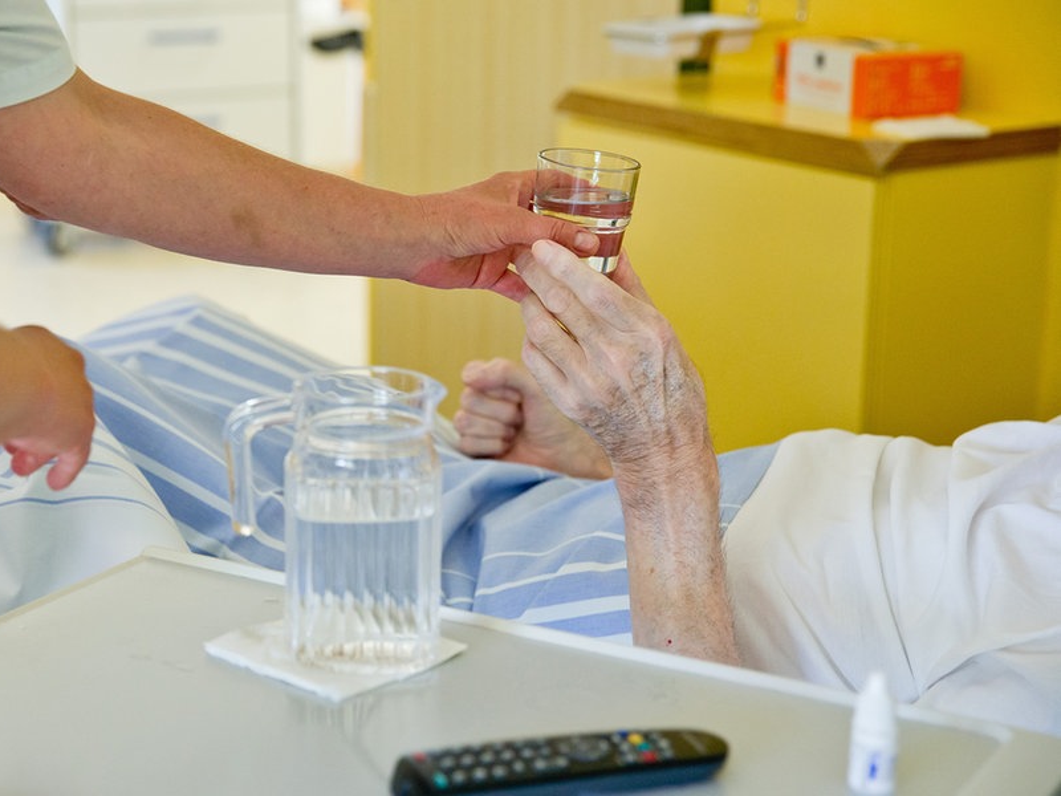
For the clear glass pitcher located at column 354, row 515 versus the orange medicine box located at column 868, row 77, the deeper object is the orange medicine box.
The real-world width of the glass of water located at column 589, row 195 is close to 8 cm.
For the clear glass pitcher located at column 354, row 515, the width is 13 cm.
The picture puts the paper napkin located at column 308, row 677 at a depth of 158 cm.
